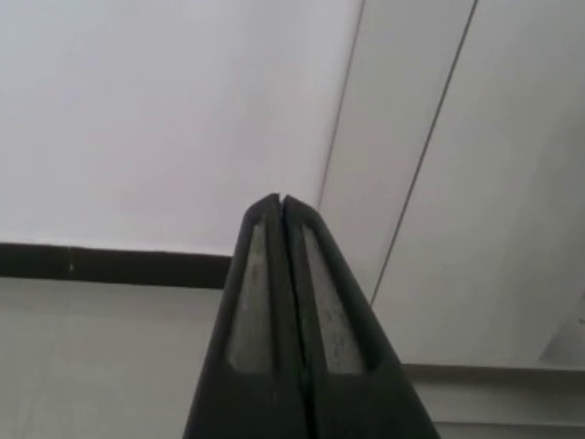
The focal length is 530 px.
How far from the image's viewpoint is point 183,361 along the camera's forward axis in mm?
630

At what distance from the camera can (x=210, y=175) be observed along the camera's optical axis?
0.640 m

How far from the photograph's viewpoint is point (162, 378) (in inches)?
23.84

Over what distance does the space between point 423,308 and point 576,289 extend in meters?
0.150

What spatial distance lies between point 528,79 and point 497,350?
311 mm

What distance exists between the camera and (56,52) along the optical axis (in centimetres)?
53.7

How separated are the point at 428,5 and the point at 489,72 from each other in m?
0.065

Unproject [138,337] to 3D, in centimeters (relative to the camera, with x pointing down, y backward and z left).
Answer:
(15.0, -64.1, 19.8)

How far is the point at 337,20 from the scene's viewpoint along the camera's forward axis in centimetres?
56.9

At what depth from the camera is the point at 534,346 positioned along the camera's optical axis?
1.923 ft

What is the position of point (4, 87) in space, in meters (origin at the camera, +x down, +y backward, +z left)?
(-0.147, -0.545, 0.320)

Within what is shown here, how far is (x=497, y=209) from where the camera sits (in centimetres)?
46.1

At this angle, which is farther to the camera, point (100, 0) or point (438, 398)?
point (438, 398)

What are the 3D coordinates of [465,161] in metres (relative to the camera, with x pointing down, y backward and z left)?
(-0.046, -0.426, -0.134)

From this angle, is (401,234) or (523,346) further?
(523,346)

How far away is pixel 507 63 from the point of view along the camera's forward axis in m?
0.386

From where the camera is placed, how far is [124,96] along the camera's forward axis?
57.4cm

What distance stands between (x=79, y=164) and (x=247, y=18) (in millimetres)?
260

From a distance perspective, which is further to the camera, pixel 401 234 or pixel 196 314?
pixel 196 314

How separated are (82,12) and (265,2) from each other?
19.1cm

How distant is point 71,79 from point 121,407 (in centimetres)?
37.4
